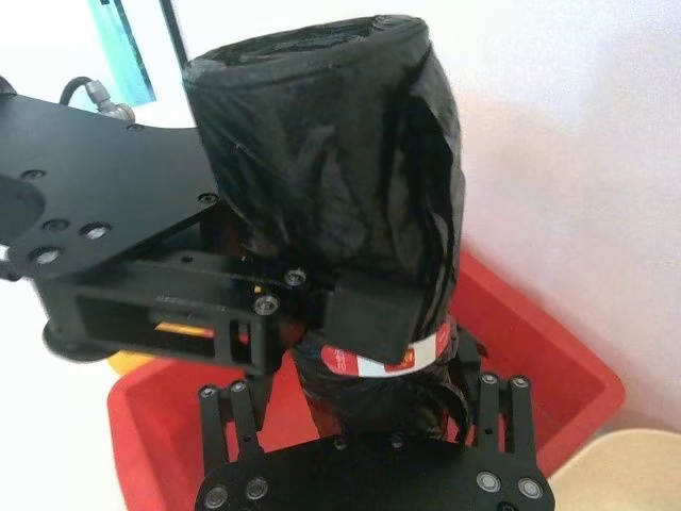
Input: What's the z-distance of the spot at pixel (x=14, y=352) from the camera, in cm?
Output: Around 34.8 cm.
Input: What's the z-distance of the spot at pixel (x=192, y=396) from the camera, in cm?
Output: Around 27.8 cm.
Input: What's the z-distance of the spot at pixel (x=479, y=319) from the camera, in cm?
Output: Around 29.0 cm.
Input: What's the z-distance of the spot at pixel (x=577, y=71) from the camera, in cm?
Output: Around 19.8 cm.
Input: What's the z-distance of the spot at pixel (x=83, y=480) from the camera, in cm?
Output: Around 27.8 cm.
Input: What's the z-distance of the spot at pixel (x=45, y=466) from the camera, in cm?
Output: Around 28.6 cm.
